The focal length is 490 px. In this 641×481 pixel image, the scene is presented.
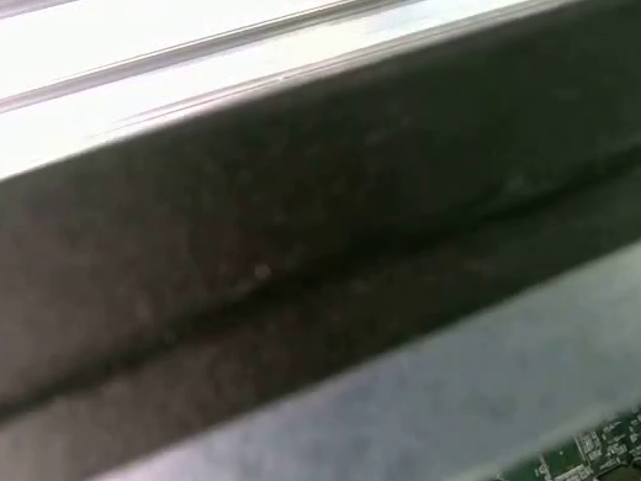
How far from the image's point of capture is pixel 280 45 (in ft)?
0.661

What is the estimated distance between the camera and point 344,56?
0.672 feet

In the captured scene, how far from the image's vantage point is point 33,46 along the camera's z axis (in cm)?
18.4

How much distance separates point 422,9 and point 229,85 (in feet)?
0.300

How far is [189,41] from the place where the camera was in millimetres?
195

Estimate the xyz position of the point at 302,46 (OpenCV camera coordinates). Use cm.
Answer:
(-0.8, -8.1, 20.3)

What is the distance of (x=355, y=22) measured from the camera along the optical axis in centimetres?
20.8

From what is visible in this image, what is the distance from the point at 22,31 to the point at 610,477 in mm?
276

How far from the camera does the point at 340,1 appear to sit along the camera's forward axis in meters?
0.209

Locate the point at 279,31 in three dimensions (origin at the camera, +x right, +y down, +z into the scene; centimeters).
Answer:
(-1.7, -8.7, 20.2)

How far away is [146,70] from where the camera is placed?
7.51 inches

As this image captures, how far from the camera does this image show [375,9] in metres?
0.211

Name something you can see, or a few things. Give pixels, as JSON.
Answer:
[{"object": "case wall", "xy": [279, 273]}]

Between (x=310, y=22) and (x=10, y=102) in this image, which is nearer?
(x=10, y=102)

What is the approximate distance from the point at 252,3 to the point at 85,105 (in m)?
0.080

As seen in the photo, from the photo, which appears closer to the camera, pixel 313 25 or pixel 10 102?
pixel 10 102

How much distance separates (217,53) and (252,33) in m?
0.017
